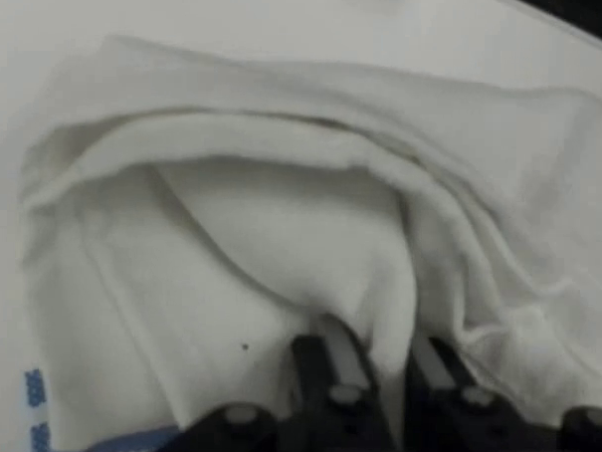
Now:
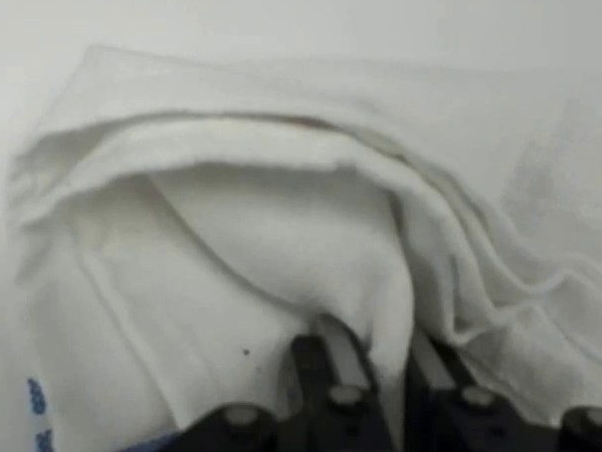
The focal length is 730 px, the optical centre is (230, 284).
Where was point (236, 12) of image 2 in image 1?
out of view
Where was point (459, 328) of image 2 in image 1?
moved
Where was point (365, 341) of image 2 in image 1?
moved
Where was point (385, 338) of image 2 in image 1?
moved
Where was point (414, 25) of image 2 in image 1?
out of view
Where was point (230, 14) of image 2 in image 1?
out of view
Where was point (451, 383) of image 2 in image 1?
on the gripper
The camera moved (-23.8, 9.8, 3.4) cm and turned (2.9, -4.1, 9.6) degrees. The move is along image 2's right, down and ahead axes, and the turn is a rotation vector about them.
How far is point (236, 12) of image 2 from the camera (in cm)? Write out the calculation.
In image 1: out of view, so can't triangulate
Depth ≈ 17.8 cm
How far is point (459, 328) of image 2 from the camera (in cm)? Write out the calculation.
In image 1: it moved, so can't triangulate
Depth ≈ 16.4 cm
